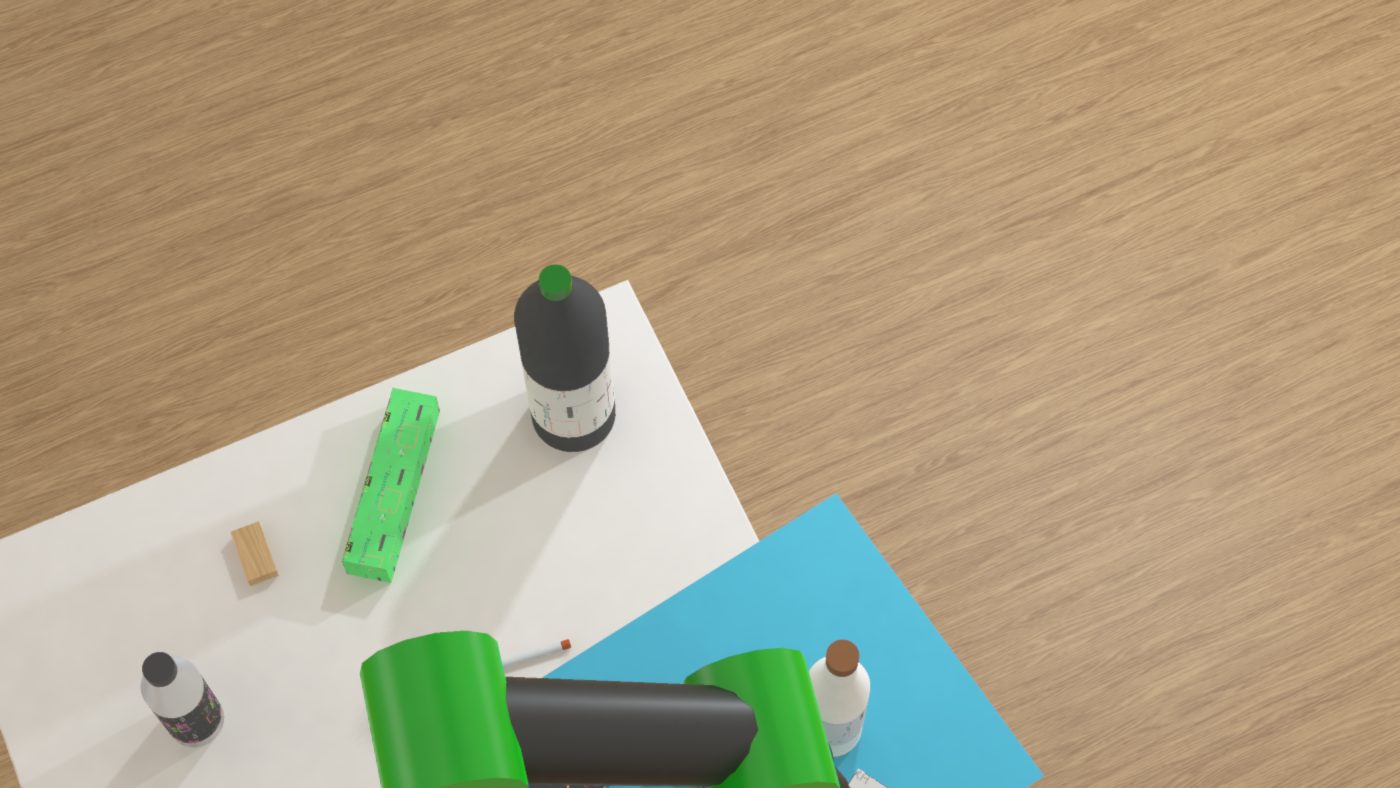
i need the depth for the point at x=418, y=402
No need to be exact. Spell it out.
Two hundred forty-two centimetres
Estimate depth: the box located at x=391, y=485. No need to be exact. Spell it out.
Two hundred thirty-nine centimetres
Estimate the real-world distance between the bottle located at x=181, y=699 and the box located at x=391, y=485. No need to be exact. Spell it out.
Thirty-two centimetres
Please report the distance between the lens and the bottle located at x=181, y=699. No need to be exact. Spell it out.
Two hundred twenty centimetres
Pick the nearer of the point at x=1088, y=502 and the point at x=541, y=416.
The point at x=541, y=416
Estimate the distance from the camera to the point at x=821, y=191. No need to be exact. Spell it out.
Three hundred thirty-two centimetres
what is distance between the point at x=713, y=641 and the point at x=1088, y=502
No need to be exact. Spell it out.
Ninety-two centimetres
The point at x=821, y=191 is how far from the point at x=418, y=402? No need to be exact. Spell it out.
One hundred five centimetres
